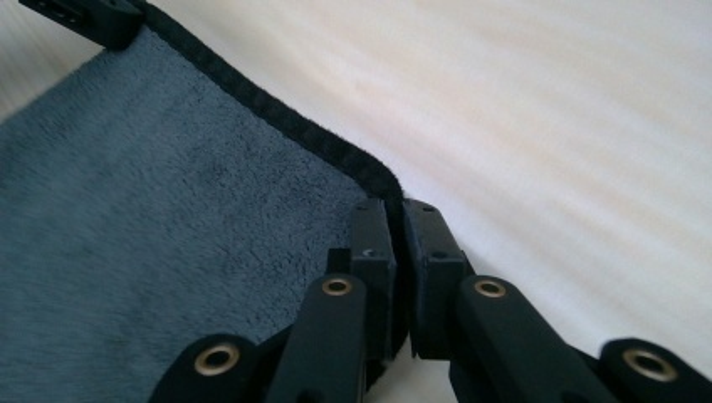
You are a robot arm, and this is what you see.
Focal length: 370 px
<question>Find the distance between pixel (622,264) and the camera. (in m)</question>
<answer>0.125 meters.</answer>
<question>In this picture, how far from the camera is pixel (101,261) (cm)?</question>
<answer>12.2 centimeters.</answer>
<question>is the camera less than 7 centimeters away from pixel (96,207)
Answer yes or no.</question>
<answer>No.</answer>
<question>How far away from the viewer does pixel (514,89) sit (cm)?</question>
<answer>16.8 centimeters.</answer>
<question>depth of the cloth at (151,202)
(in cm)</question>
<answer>13.7 centimeters.</answer>
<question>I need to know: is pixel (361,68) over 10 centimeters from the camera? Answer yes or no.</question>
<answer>Yes.</answer>
